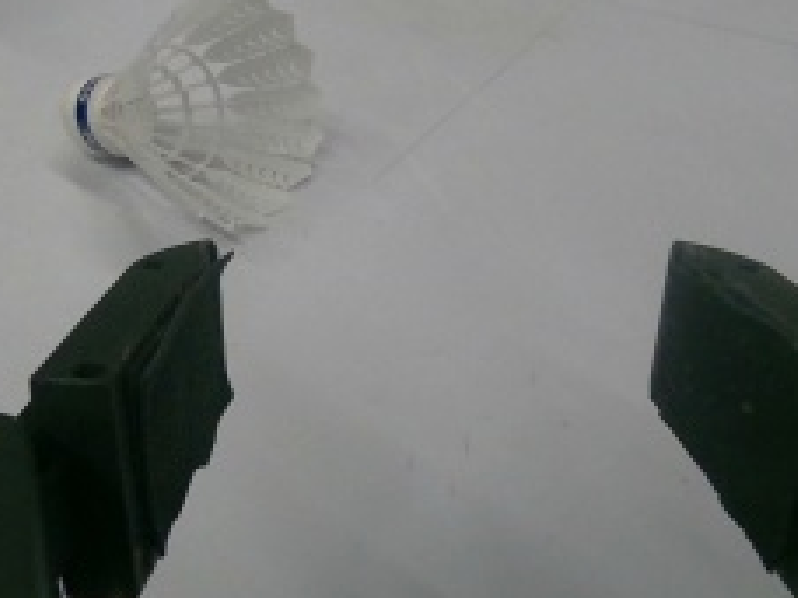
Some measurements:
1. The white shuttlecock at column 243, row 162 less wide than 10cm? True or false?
true
